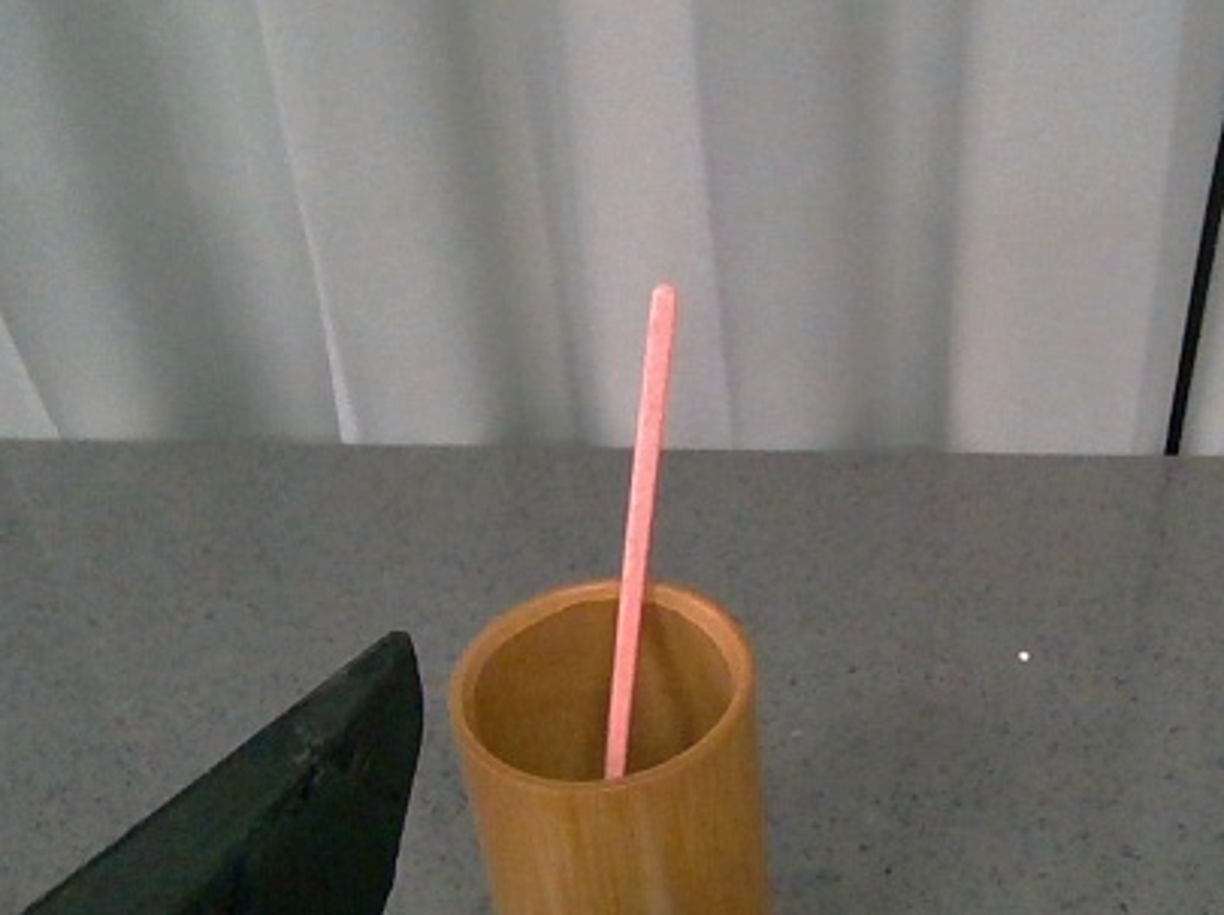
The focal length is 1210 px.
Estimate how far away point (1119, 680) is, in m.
0.502
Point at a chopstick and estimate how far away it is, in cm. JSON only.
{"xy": [639, 505], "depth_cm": 34.3}
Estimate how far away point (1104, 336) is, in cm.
62.4
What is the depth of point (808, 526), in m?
0.600
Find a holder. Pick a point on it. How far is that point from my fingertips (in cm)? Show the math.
Where the fingertips would meet: pixel (886, 668), depth ~ 10.0 cm
Holder: pixel (618, 868), depth ~ 29.8 cm
Forward = object depth - fingertip depth = 29.8 - 10.0 = 19.8 cm
Right of the fingertips ~ -5.1 cm
Down from the fingertips ~ 9.4 cm
Straight-line distance = sqrt(forward**2 + right**2 + down**2) = sqrt(19.8**2 + (-5.1)**2 + 9.4**2) = 22.5 cm
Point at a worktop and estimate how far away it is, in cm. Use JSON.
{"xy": [1125, 717], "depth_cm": 48.5}
